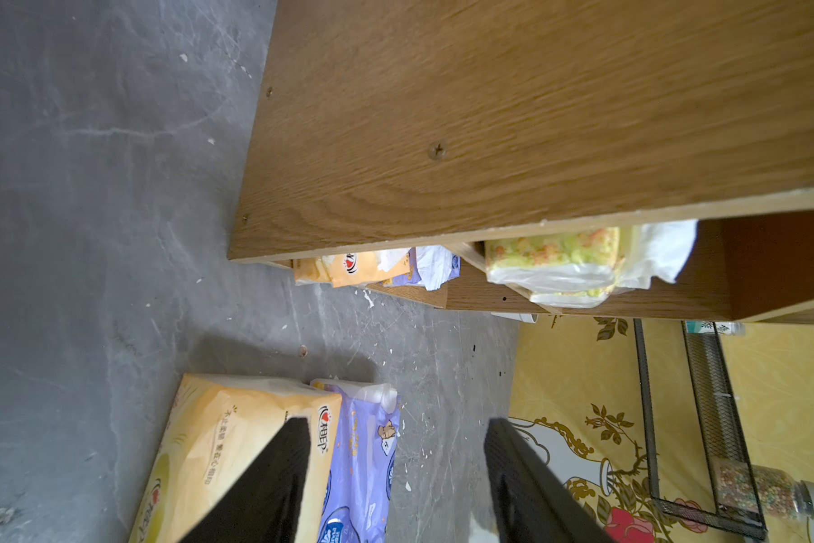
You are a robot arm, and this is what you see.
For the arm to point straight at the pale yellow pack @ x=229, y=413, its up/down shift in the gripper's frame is 5.5 cm down.
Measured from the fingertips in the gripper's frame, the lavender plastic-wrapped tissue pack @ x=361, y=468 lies 2.5 cm left, 15.9 cm down and 8.5 cm forward.
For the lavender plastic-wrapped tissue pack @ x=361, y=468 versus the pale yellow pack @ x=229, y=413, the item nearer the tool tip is the pale yellow pack.
